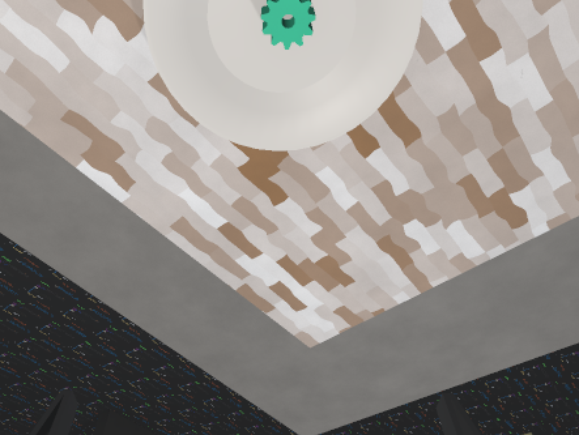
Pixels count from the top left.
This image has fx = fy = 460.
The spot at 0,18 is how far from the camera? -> 0.299m.
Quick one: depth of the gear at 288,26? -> 0.292m.
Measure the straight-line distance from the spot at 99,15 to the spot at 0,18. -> 0.067m.
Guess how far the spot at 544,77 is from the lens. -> 0.339m.
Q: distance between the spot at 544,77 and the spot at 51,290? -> 1.620m.
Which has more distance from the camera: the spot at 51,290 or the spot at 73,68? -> The spot at 51,290.
